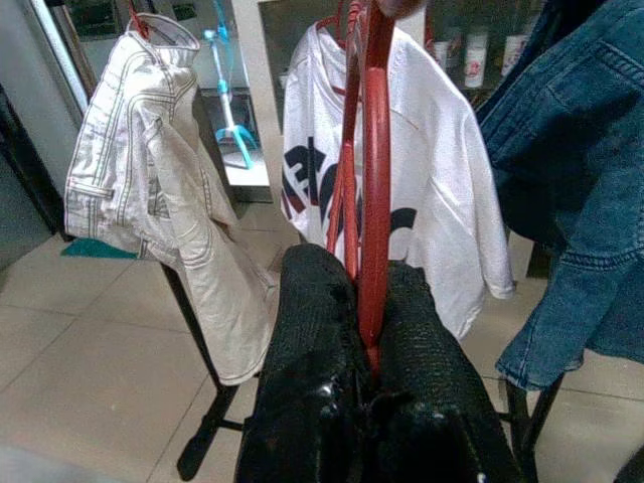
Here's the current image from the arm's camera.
Q1. How far does the camera sit from pixel x=436, y=342?
A: 63 millimeters B: 133 millimeters
A1. A

Q2. How far does the camera sit from pixel x=581, y=234?
A: 327 millimeters B: 161 millimeters C: 663 millimeters
A2. A

Q3. How far does the camera sit from pixel x=124, y=234?
A: 119 millimeters B: 1214 millimeters C: 258 millimeters D: 560 millimeters
A3. D

Q4. How far does the camera sit from pixel x=382, y=233?
A: 18 millimeters B: 65 millimeters C: 35 millimeters
A4. B

Q5. How far does the camera sit from pixel x=556, y=313?
A: 354 millimeters B: 191 millimeters C: 104 millimeters
A5. A

